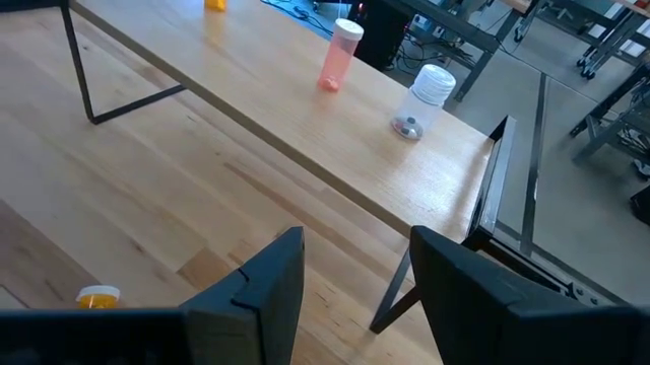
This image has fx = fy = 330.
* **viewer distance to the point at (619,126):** 2.82 metres
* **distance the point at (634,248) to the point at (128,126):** 3.08 metres
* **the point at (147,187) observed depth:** 0.36 metres
